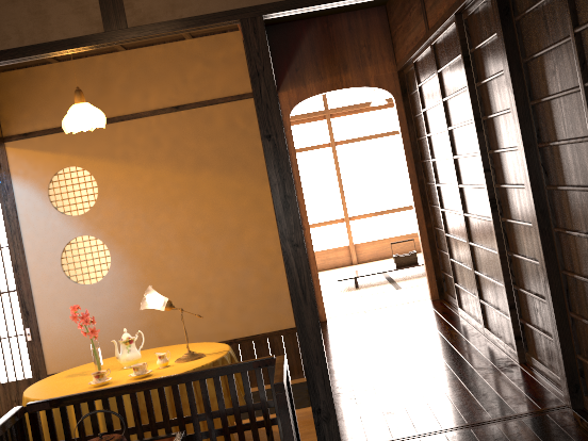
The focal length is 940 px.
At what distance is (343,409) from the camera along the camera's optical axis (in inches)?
200

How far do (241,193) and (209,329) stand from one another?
3.92 ft

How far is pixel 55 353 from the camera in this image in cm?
818

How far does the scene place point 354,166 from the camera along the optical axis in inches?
651

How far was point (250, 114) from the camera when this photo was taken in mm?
8089

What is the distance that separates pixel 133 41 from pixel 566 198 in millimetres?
2039

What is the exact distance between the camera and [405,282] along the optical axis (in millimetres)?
9670

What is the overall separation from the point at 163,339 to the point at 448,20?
405 cm

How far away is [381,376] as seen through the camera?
5.67m

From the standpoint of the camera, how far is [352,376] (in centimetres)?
583

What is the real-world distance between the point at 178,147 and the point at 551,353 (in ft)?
13.9

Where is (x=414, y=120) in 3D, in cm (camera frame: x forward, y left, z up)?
(804, -104, 86)

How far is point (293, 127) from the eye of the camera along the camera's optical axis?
650 inches

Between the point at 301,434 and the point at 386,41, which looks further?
the point at 386,41

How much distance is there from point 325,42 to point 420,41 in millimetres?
1675

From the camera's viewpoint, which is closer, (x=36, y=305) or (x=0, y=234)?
(x=36, y=305)

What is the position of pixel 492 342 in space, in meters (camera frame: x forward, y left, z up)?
(6.01, -1.27, -0.78)

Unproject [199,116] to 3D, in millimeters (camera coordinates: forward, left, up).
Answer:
(8091, 806, 891)

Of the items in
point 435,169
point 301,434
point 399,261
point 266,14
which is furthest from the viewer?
point 399,261

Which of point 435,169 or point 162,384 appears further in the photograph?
point 435,169

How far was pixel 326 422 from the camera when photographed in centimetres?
427

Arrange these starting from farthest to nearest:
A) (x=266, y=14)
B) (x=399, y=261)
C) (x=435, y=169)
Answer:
1. (x=399, y=261)
2. (x=435, y=169)
3. (x=266, y=14)

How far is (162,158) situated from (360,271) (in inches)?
125
